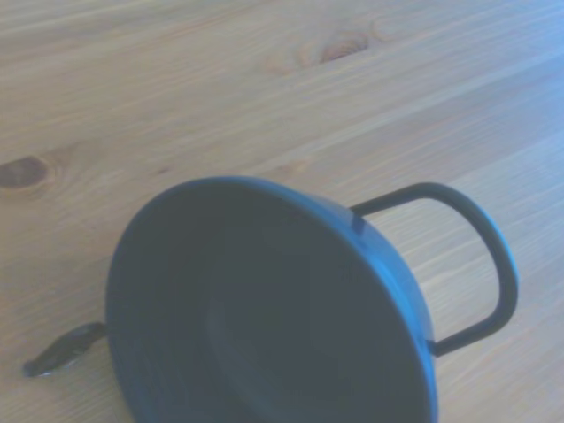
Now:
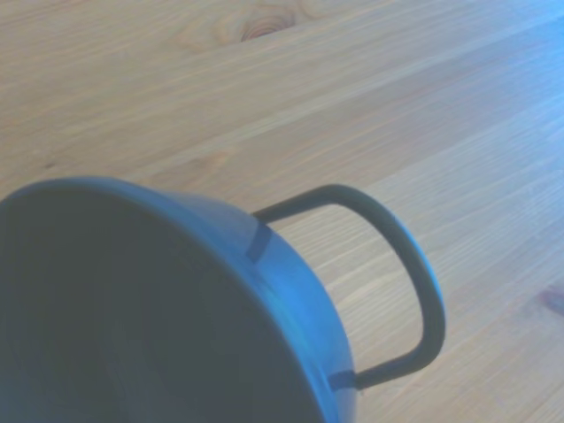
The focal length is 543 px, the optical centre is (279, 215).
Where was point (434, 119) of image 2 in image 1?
[493, 131]
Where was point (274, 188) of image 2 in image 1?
[348, 192]
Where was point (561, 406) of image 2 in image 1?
out of view
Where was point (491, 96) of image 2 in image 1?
[548, 110]
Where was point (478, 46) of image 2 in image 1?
[535, 64]
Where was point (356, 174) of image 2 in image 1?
[420, 181]
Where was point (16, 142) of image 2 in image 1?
[138, 150]
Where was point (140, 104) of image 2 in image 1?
[235, 119]
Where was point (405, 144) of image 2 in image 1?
[465, 154]
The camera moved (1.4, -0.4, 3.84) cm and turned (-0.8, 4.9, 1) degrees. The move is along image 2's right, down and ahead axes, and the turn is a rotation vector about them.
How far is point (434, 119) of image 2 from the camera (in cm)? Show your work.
In image 1: (493, 131)
Lens distortion: small
With the camera's turn undone = (493, 131) rotated by (0.8, -4.9, -1) degrees = (440, 123)
Shift in x = 440 - 434 = 6 px, too small to triangulate
Depth ≈ 30.5 cm
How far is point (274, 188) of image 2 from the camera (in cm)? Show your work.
In image 1: (348, 192)
Lens distortion: small
With the camera's turn undone = (348, 192) rotated by (0.8, -4.9, -1) degrees = (301, 184)
Shift in x = 301 - 274 = 27 px
Pixels from centre = 301 - 279 = 22 px
Depth = (focal length × move right - pixels from centre × move ahead) / shift = (543 × 1.4 - 22 × 3.84) / 27 = (760.2 - 84.48) / 27 = 675.72 / 27 = 25.0 cm
